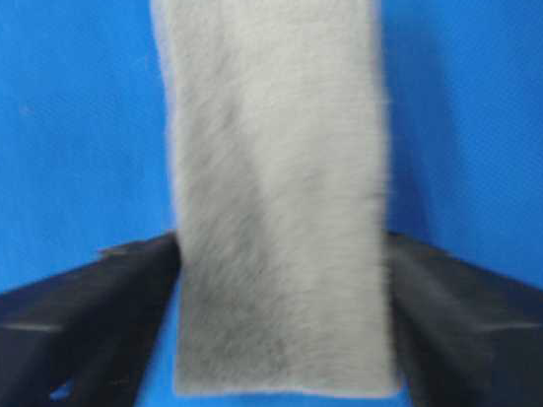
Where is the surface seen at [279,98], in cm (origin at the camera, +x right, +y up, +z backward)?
(0.2, 2.6, -15.9)

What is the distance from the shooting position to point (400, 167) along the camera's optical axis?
178mm

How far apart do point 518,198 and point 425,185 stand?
26 millimetres

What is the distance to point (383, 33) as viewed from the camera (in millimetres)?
183

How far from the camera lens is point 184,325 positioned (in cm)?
16.2

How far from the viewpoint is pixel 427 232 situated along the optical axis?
0.575 feet

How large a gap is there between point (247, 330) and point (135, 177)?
0.06 metres

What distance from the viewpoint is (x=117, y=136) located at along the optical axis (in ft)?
0.61

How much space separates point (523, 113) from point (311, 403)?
3.90 inches

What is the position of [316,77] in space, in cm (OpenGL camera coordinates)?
(1.1, 3.1, -15.9)

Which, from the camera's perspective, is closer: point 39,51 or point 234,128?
point 234,128

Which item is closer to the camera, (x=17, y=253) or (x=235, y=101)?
(x=235, y=101)

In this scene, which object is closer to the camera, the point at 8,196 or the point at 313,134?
the point at 313,134

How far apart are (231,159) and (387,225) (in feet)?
0.16

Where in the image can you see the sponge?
[278,173]

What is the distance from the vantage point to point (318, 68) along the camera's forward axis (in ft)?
0.52

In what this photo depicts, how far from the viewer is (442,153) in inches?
7.00

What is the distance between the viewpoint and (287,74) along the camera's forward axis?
0.523 ft
